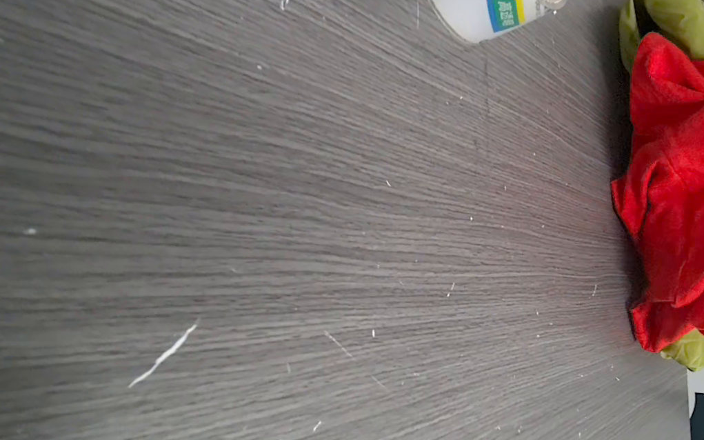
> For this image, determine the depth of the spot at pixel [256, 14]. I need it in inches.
7.0 in
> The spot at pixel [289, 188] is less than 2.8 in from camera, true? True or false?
false
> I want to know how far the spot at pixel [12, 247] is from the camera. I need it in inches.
4.7 in
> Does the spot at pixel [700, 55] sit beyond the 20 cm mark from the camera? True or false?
true
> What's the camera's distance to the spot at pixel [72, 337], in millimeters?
123 mm
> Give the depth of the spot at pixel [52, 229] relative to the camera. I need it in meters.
0.125 m
